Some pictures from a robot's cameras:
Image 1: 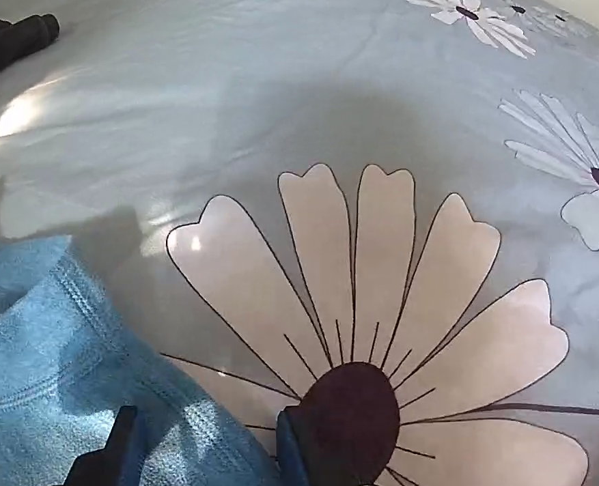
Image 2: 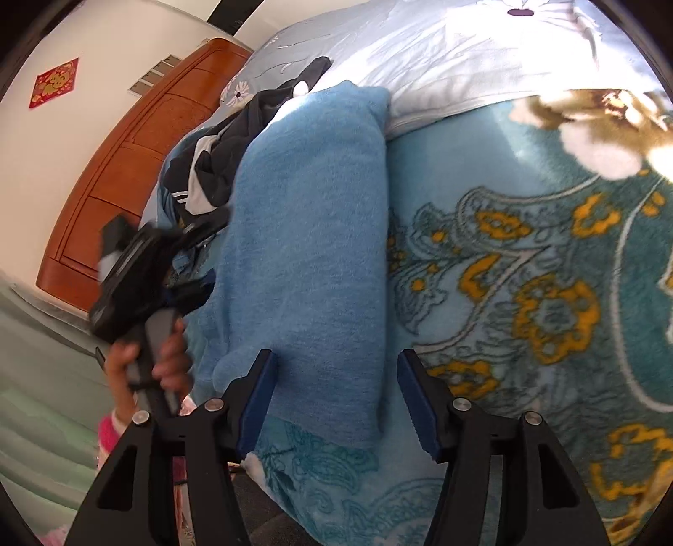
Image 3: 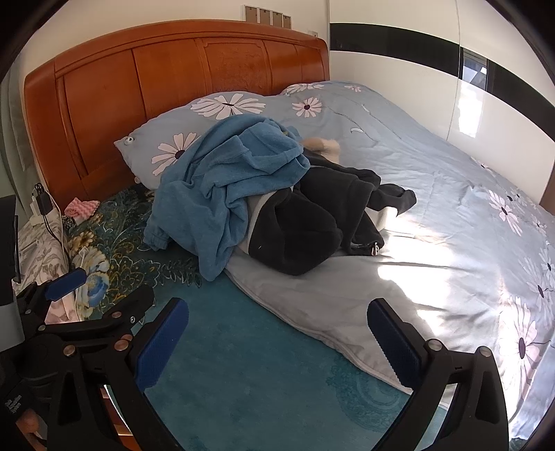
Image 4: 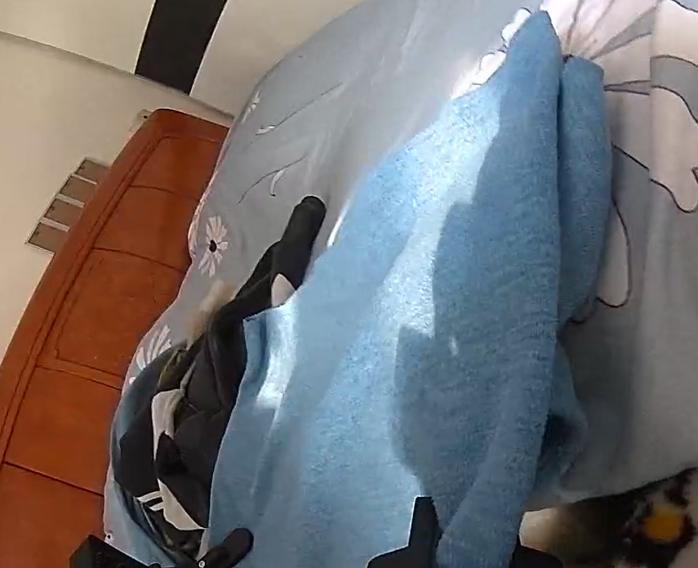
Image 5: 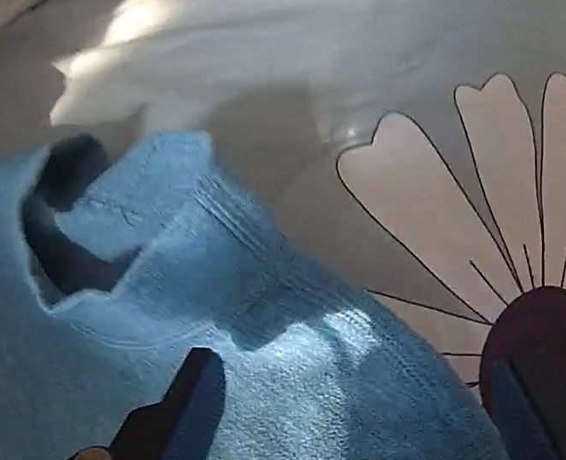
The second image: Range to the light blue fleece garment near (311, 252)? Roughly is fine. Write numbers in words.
one hundred twenty-seven millimetres

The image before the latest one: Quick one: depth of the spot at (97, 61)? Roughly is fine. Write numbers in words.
one thousand eight hundred eighty-nine millimetres

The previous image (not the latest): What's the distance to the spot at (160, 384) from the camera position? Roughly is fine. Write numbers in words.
six hundred eighty-eight millimetres

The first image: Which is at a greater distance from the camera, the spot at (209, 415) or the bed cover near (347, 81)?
the bed cover near (347, 81)

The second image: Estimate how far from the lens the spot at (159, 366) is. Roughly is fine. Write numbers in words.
one hundred seventy-two millimetres

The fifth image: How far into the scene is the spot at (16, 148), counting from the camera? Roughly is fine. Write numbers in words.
two hundred forty-nine millimetres

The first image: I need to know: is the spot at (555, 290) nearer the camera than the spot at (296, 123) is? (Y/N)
Y

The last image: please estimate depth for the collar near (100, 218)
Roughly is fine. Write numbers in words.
one hundred fifty-eight millimetres

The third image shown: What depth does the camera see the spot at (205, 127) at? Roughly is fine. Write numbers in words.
five hundred thirty-six millimetres

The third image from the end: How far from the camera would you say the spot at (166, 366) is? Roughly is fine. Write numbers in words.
two hundred thirty-one millimetres

